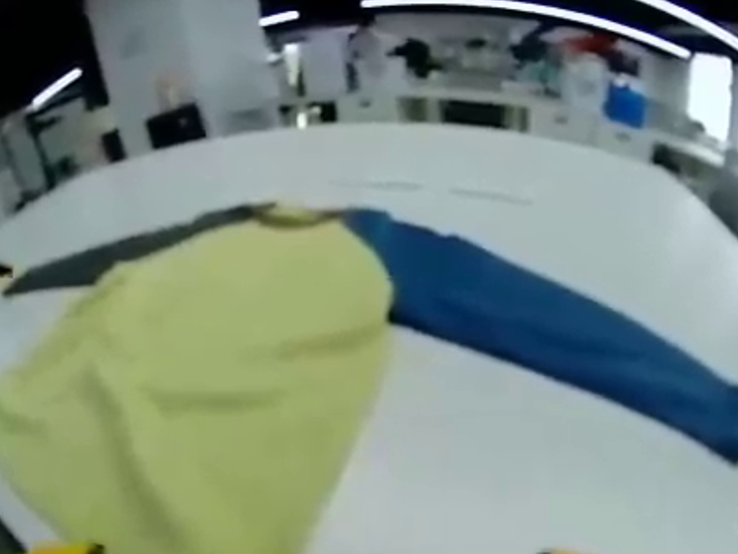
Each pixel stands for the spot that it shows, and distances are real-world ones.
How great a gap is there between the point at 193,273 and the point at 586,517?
38.4 cm

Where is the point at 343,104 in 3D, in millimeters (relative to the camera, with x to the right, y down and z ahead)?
(-123, -1137, 2366)

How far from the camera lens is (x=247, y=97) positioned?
2.57 meters

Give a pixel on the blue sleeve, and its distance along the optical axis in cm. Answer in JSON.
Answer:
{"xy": [553, 338], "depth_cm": 26.1}

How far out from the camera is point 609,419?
0.647 ft

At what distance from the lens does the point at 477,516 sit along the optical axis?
0.505 ft

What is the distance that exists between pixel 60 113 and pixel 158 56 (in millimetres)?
3182

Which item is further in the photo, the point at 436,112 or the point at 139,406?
the point at 436,112

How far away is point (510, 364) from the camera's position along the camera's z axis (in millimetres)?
242

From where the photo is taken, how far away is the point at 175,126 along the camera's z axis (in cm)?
236.4

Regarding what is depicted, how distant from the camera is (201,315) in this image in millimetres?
301

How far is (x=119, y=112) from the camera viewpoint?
252.9 cm

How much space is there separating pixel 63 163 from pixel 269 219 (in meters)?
5.86

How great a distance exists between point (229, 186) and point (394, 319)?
1.605 ft

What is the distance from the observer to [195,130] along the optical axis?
2471 mm

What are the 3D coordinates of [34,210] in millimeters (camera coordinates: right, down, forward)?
(-1200, -343, 1044)

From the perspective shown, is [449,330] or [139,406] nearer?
[139,406]

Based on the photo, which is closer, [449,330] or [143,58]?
[449,330]
